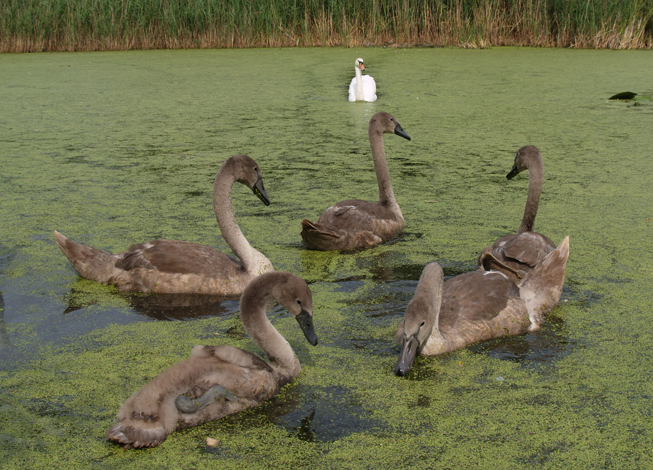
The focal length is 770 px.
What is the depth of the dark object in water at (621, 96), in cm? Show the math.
Endpoints: (610, 96), (636, 95)
Real size ≈ 32.2 cm
Size in pixels = √((636 − 610)² + (96 − 95)²) = 26 px
Distance from the camera = focal length × real size ÷ size in pixels = 770 × 32.2 ÷ 26 = 953.6 cm
